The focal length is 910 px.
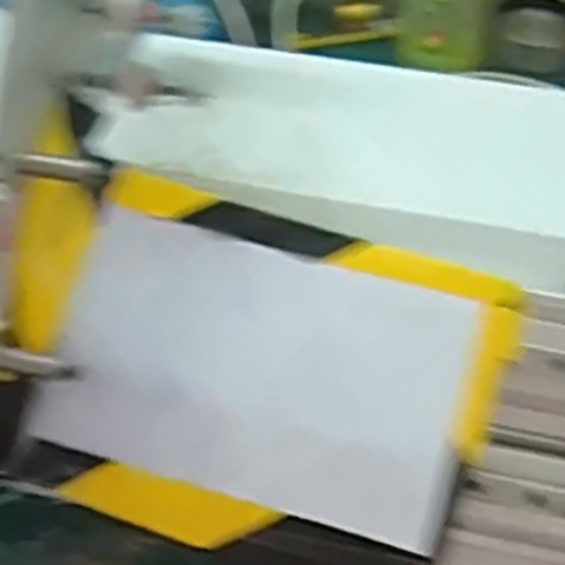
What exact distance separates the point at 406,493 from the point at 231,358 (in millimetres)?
93

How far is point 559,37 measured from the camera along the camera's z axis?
26.84 inches

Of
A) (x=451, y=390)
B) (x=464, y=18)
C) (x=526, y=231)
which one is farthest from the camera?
(x=464, y=18)

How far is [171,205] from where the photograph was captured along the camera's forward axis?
0.412 metres

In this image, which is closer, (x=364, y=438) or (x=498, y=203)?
(x=364, y=438)

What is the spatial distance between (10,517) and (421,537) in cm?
21.8

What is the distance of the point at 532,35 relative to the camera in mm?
676

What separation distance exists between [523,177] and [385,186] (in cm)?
6.8

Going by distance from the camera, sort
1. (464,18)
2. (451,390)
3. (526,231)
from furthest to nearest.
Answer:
1. (464,18)
2. (526,231)
3. (451,390)

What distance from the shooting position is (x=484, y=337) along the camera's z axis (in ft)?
1.272

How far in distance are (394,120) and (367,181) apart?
41mm

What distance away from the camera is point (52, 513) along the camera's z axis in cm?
47.4

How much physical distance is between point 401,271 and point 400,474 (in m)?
0.086

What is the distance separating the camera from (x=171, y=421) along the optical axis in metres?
0.402

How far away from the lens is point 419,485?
379 millimetres

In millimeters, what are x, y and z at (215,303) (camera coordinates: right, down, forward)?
(-30, 9, 408)

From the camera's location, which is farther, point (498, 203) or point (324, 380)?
point (498, 203)

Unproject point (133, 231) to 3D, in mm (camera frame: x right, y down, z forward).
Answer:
(-67, -23, 412)

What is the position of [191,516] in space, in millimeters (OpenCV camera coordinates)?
(-39, 99, 397)

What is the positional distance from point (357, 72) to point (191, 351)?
0.601 ft

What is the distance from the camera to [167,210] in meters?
0.413

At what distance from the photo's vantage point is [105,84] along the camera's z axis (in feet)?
1.379

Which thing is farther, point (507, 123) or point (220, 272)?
point (507, 123)
